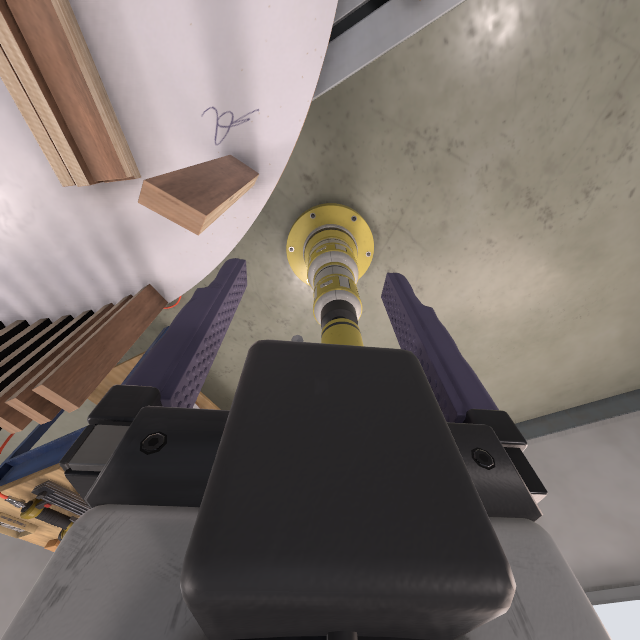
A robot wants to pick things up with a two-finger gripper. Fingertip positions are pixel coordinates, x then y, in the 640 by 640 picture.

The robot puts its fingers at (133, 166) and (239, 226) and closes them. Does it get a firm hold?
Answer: Yes

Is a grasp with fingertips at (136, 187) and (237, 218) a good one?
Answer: Yes

